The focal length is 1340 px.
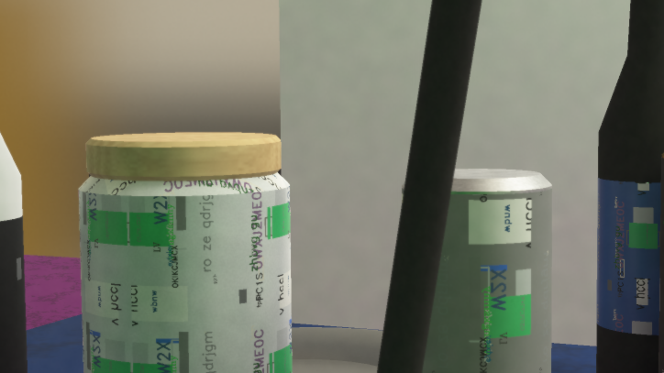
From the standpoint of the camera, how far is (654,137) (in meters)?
0.649

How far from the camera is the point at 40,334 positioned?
88.3cm

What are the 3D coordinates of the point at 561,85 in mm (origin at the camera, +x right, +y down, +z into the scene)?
(196, -86, 1147)

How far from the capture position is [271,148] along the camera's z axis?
52.4 cm

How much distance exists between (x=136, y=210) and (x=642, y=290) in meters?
0.277

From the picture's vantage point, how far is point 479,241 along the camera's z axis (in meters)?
0.452

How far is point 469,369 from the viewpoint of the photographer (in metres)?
0.456

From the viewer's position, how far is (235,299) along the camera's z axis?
0.509 m

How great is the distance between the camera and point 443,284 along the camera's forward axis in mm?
457

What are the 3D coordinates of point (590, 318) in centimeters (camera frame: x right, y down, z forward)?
(22.2, 11.4, 115.3)

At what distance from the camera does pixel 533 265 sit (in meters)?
0.459

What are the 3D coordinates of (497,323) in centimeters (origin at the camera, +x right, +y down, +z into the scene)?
(5.6, 4.6, 45.4)

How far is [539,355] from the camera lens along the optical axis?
18.28 inches
